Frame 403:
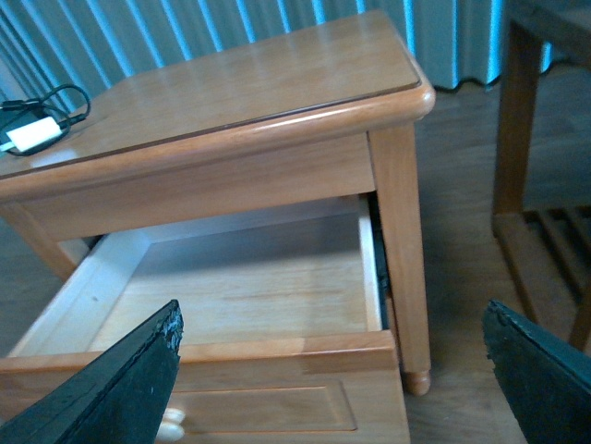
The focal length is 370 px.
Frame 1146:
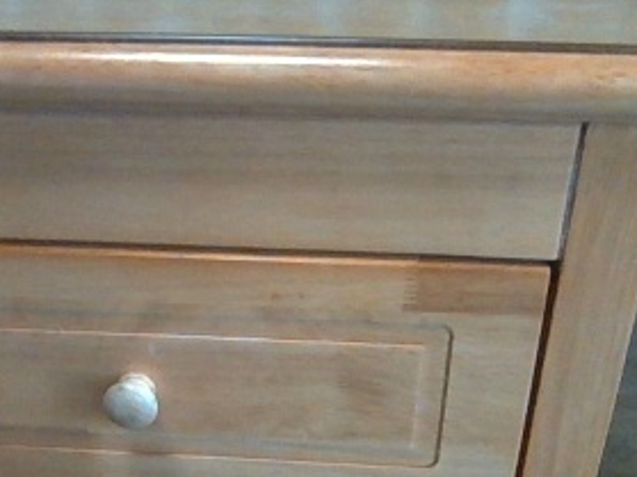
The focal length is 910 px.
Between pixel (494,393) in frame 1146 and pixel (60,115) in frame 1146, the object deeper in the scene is pixel (494,393) in frame 1146.
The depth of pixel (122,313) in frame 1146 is 407 millimeters.
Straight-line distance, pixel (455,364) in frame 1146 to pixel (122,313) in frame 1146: 153 millimeters.
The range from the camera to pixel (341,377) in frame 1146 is 420 millimeters.
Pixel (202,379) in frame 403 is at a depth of 262 millimeters.
